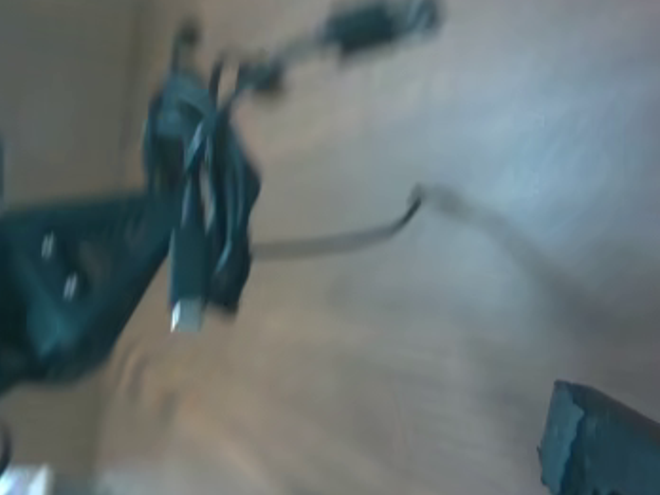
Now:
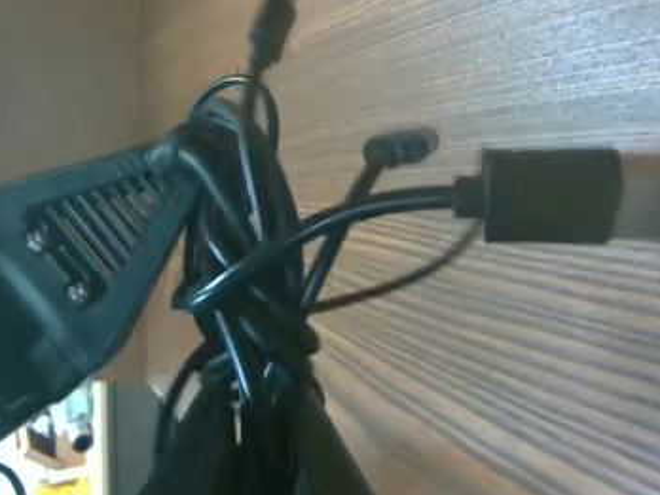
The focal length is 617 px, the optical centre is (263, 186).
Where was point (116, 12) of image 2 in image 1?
[104, 115]
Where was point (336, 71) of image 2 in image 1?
[288, 175]
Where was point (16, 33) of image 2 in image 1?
[11, 128]
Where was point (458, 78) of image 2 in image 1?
[377, 183]
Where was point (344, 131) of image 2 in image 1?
[292, 225]
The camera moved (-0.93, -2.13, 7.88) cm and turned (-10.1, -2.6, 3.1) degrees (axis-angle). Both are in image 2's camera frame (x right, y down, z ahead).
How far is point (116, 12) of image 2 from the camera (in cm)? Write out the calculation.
Match in image 1: (104, 115)
Lens distortion: small
Corrected for the turn = (104, 115) rotated by (10.1, 2.6, -3.1) degrees = (122, 11)
Shift in x = 122 - 116 = 6 px, too small to triangulate
Estimated depth ≈ 90.5 cm
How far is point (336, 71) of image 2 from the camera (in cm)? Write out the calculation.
Match in image 1: (288, 175)
Lens distortion: small
Corrected for the turn = (288, 175) rotated by (10.1, 2.6, -3.1) degrees = (313, 62)
Shift in x = 313 - 336 = -23 px
Pixels from centre = 313 - 263 = 50 px
Depth = (focal length · move right - pixels from centre · move ahead) / shift = (617 · (-0.93) - 50 · 7.88) / (-23) = (-573.81 - 394) / (-23) = -967.81 / (-23) = 42.1 cm
